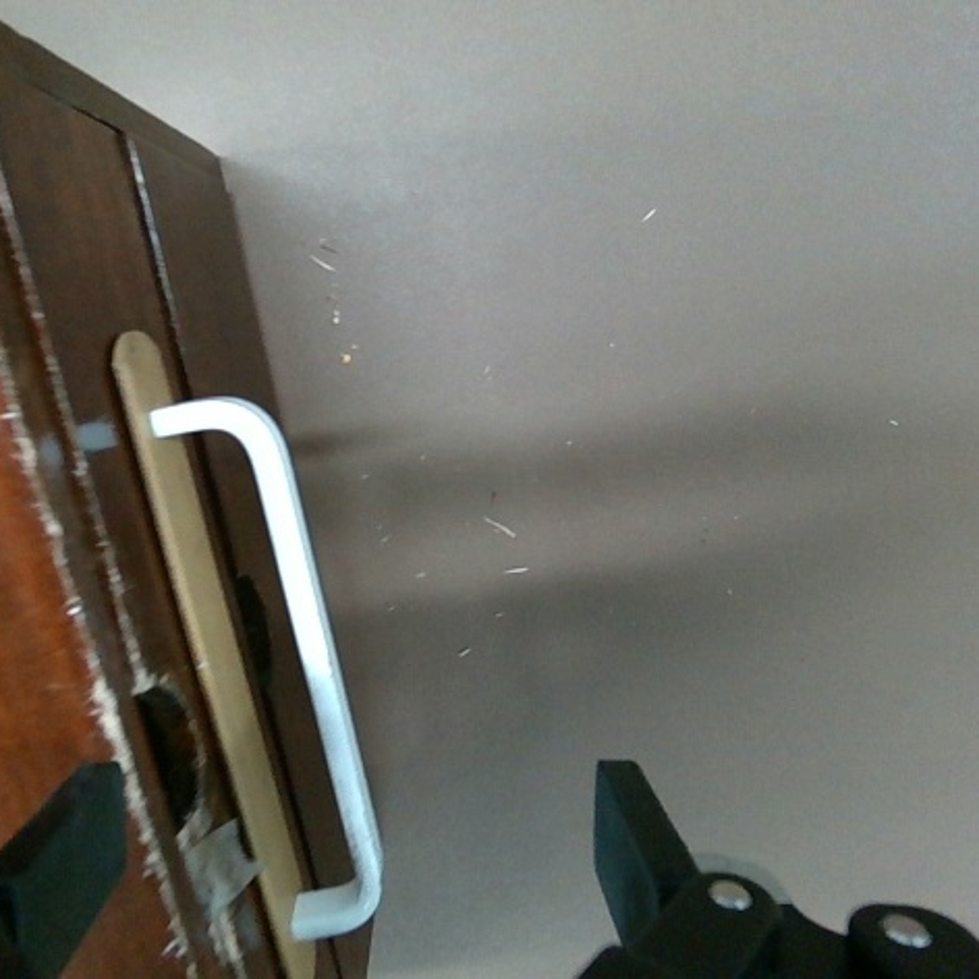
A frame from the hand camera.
Q1. What left-right and up-down translation of the end effector aligns it with the handle, leaving depth alone? A rough figure will do.
A1. left 0.01 metres; down 0.07 metres

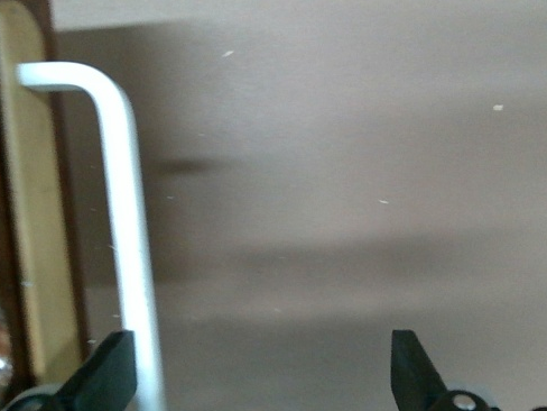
Q2. What left-right and up-down translation of the end effector aligns it with the white bar, leaving depth alone? A rough figure will do.
A2. left 0.08 metres; up 0.10 metres

